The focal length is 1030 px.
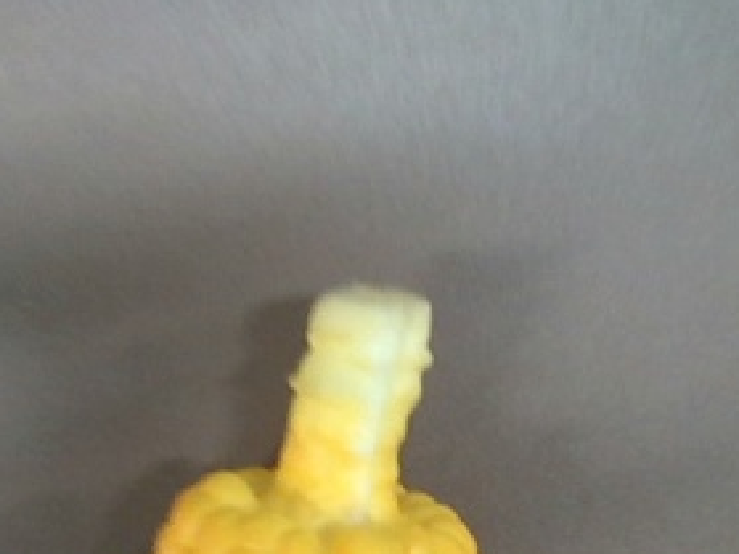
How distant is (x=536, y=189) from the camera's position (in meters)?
0.165

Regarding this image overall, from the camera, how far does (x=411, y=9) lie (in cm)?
16.0

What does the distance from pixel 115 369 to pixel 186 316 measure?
0.57 inches

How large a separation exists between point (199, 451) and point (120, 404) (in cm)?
1.5

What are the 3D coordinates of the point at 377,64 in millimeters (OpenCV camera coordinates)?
(1, -31, 160)

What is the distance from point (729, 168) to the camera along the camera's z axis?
0.167 m

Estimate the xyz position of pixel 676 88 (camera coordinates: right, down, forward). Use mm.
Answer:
(45, -27, 165)

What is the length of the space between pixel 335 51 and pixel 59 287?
0.182ft

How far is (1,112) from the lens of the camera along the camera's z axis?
15.5 cm

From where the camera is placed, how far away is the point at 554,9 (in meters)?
0.162

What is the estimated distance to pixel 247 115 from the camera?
15.9 centimetres

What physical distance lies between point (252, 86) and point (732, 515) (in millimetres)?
105

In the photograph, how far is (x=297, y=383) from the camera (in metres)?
0.140

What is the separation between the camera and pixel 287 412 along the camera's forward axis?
0.542 feet

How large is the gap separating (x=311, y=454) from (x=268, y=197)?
0.044m

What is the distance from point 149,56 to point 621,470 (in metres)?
0.100

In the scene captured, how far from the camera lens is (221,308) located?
0.532 ft

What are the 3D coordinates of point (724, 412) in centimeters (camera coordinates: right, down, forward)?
(5.7, 2.2, 17.2)
